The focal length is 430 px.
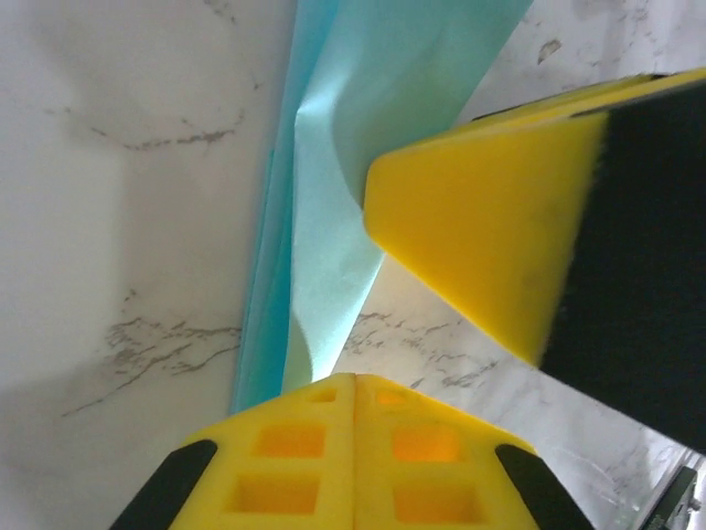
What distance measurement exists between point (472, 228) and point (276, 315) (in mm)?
48

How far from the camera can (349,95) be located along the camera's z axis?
3.55 inches

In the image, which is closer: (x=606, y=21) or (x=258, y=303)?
(x=258, y=303)

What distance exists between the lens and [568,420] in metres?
0.203

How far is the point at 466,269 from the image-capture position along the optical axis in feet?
0.212

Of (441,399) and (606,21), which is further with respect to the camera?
(606,21)

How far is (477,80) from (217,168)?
76mm

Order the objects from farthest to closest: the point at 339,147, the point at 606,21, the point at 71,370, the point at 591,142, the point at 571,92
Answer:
the point at 606,21 > the point at 571,92 > the point at 339,147 > the point at 71,370 > the point at 591,142

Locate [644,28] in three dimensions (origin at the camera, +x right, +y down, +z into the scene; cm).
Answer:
(12.2, -9.8, 17.8)

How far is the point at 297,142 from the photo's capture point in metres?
0.087

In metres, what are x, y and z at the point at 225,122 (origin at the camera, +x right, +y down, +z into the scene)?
(-0.023, -0.026, 0.079)

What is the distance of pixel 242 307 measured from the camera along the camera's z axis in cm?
8.8

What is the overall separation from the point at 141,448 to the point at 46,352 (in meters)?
0.026

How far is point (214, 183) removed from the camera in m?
0.080

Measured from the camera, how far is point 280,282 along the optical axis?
92 millimetres

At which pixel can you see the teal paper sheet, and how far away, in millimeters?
(364, 110), 93 millimeters

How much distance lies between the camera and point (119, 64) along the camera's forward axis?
67 mm

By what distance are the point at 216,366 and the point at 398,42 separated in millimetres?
80
